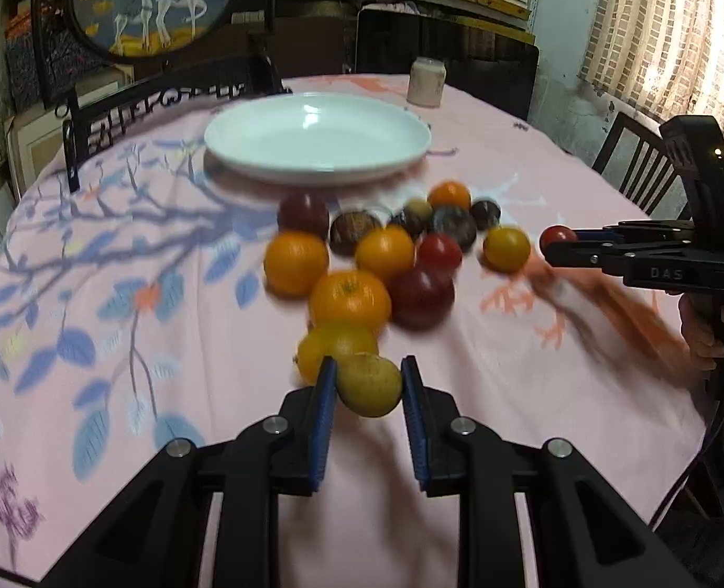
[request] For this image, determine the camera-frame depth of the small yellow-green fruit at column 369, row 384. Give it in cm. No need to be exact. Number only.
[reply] 11
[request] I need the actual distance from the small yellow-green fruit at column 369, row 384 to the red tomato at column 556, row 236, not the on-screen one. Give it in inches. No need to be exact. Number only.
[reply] 7
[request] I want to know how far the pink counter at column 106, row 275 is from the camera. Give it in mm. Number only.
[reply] 197
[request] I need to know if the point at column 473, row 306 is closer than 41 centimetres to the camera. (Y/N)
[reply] Y.
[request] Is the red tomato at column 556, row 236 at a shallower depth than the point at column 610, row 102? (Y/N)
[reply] Y.
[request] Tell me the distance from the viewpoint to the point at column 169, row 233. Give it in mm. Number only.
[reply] 231
